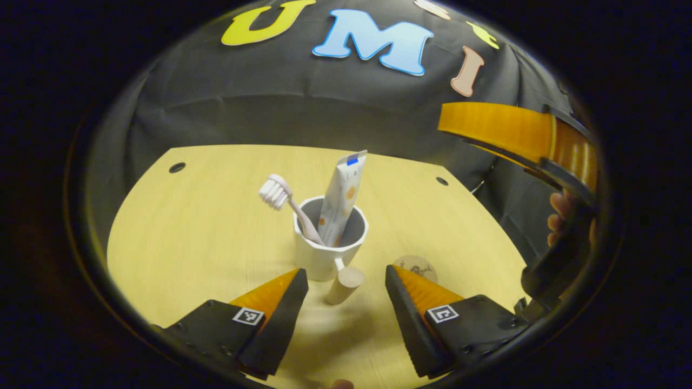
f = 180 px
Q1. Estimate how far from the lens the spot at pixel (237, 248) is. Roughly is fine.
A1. 224 mm.

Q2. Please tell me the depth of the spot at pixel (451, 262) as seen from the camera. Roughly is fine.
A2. 303 mm.

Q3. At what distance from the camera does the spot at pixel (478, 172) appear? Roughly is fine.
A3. 642 mm.

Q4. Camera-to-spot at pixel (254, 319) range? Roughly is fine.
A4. 56 mm.

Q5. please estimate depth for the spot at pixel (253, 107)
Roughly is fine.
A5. 428 mm.

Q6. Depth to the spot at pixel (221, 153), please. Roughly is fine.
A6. 427 mm.

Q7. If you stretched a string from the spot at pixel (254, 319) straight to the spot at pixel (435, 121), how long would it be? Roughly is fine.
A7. 740 mm.

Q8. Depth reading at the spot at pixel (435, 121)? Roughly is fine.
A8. 537 mm.

